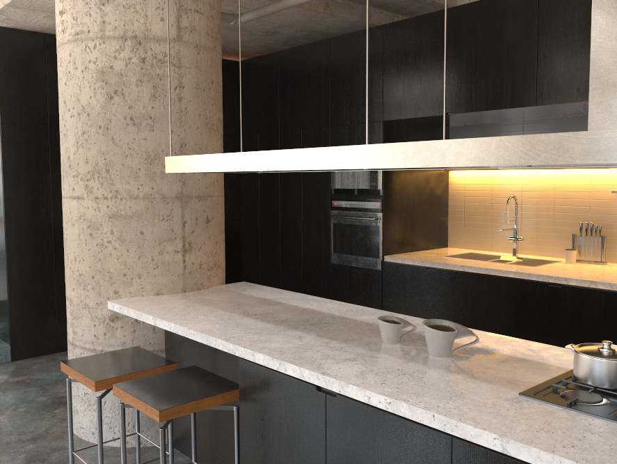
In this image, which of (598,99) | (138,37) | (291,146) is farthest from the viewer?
(291,146)

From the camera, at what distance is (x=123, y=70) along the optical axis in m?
3.64

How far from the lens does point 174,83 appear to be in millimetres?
3742

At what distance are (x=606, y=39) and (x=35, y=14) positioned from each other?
15.4 feet

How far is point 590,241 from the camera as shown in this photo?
5.13 metres

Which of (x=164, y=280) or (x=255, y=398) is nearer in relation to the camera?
(x=255, y=398)

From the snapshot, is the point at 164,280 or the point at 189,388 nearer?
the point at 189,388

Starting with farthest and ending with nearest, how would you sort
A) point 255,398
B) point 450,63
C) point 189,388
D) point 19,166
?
point 19,166 → point 450,63 → point 189,388 → point 255,398

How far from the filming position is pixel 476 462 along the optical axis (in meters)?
1.79

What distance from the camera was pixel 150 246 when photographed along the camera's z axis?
375 cm

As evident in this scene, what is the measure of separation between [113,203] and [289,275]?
318 centimetres

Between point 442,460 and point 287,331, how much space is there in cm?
115

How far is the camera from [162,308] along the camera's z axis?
3402mm

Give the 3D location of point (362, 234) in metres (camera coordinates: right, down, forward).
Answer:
(0.51, 0.02, 5.83)

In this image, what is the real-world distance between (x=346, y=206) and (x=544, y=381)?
3.88m

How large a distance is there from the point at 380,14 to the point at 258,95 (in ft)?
5.30

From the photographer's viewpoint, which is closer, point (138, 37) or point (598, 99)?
point (598, 99)

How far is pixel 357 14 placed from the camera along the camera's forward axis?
5.90 meters

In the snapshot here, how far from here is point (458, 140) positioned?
2.02 metres

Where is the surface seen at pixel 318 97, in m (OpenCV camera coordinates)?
(0.10, -1.34, 6.15)

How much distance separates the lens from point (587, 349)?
7.07 ft

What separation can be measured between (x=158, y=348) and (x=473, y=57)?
3206mm

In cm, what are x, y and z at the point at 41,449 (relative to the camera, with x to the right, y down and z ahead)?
(-166, 135, 381)
